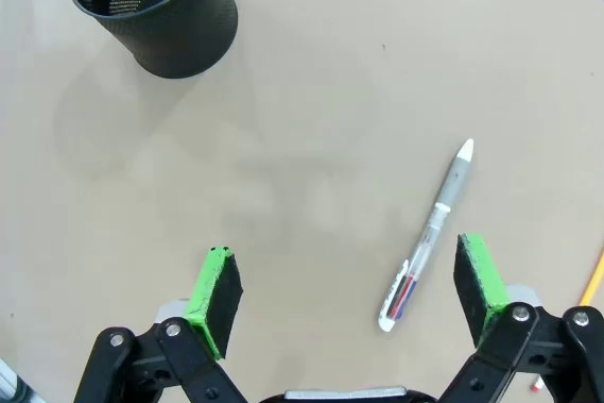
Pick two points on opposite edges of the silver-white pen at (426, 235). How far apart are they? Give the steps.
True size ≈ 14.5 cm
Endpoints: (382, 331), (472, 139)
Size in pixels = √((472 - 382)² + (331 - 139)²) = 212 px
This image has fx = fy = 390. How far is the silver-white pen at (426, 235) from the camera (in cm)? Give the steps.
Distance from the camera = focal length × true size / size in pixels = 390 × 14.5 / 212 = 26.7 cm
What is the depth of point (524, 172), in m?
0.27
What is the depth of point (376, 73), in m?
0.26
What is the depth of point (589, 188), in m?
0.28
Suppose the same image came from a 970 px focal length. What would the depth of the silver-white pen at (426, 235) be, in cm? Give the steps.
Distance from the camera = focal length × true size / size in pixels = 970 × 14.5 / 212 = 66.3 cm
